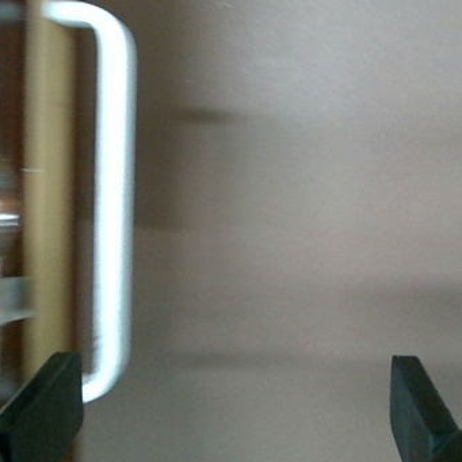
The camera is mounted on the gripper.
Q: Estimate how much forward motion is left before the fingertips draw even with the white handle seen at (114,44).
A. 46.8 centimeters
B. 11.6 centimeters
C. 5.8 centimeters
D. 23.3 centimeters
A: C
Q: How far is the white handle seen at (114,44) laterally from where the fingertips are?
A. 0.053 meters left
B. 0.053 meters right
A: A
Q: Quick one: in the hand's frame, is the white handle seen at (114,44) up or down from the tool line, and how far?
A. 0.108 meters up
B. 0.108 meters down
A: A
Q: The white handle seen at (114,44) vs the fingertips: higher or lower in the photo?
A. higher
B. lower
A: A
